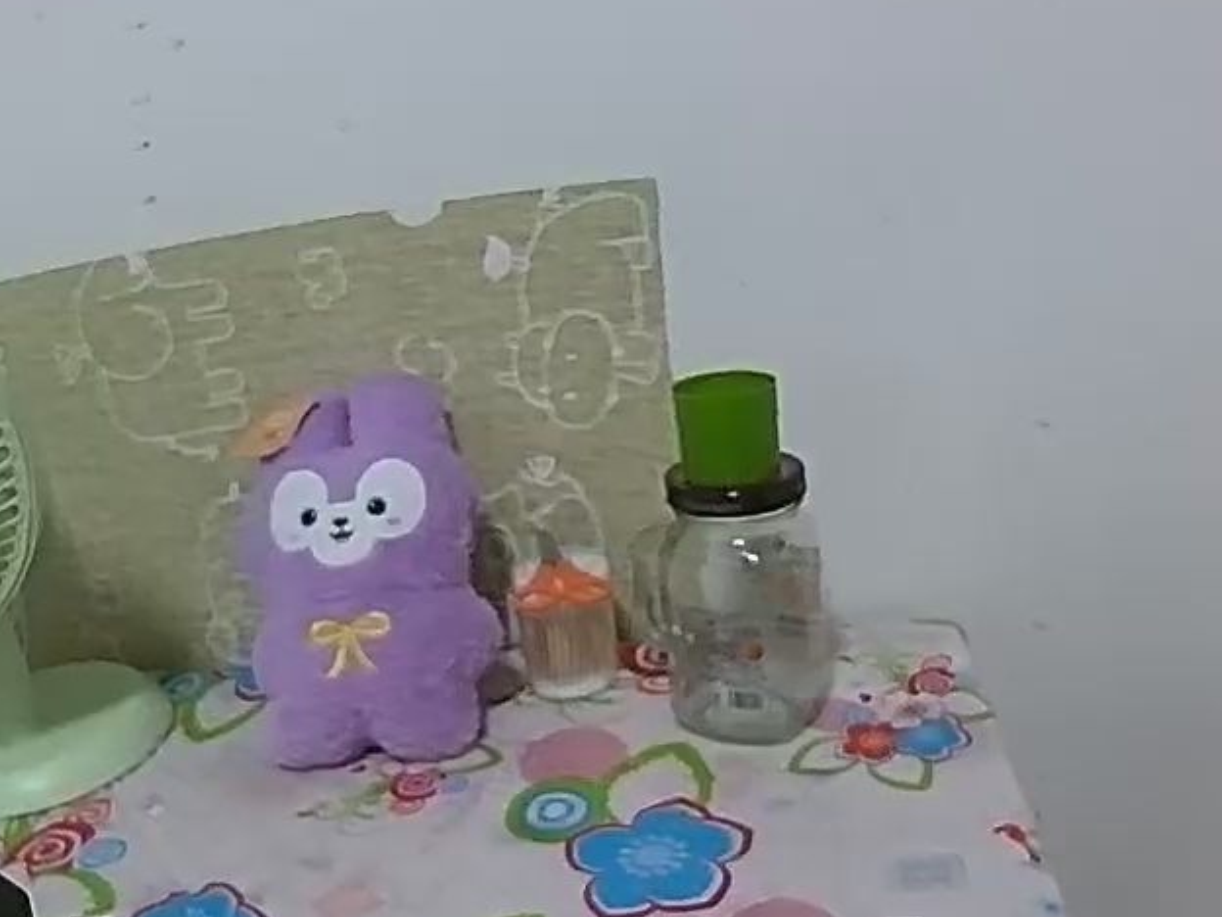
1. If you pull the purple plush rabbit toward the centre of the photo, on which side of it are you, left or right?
right
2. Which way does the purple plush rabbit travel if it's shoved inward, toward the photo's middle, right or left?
right
